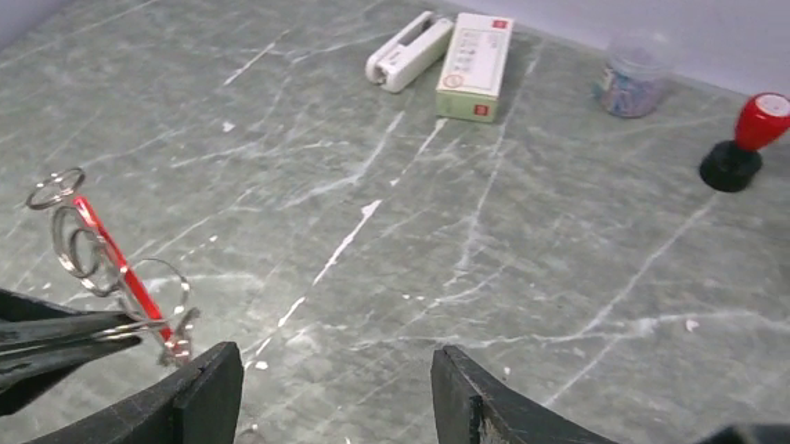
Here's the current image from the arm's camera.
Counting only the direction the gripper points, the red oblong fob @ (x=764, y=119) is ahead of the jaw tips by 267mm.
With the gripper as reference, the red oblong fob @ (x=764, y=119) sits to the right.
